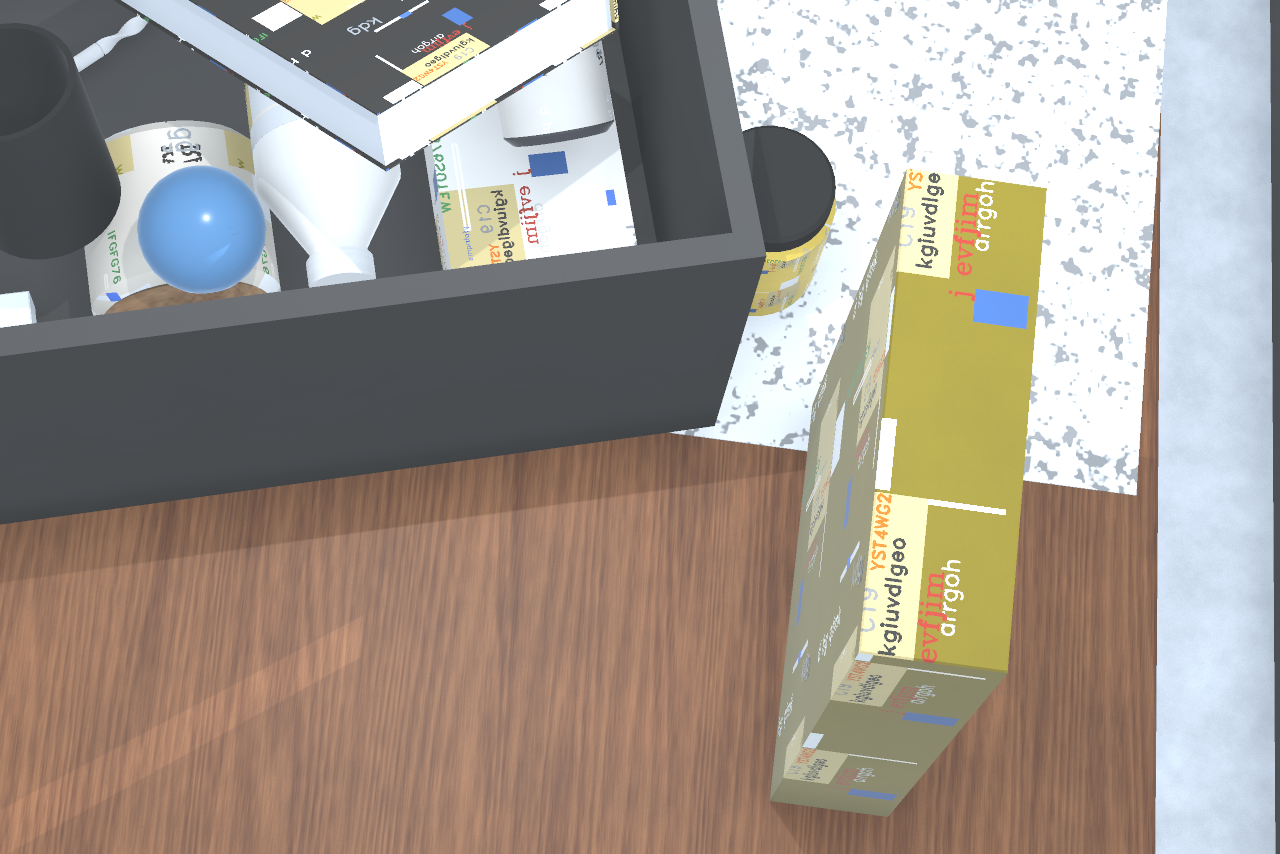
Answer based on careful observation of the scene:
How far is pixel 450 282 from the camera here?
3.744 feet

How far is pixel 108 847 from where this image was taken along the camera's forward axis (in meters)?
1.278

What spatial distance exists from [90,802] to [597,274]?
0.358 meters

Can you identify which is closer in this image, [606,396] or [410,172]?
[606,396]

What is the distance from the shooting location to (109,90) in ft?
4.569

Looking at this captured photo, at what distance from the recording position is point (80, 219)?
1.256 meters

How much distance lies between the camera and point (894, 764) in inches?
47.33

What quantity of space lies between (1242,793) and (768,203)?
0.829 metres

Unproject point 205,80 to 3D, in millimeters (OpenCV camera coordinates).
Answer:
(-216, -172, 1398)

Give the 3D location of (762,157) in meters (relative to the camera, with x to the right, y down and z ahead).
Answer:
(0.057, -0.125, 1.305)

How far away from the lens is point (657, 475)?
1.354 metres

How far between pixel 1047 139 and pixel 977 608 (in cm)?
44.3

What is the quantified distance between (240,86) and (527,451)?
9.31 inches

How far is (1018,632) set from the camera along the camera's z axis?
1342 millimetres

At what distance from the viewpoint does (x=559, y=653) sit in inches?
52.05

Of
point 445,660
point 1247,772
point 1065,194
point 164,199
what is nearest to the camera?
point 164,199

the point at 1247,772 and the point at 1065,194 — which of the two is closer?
the point at 1065,194
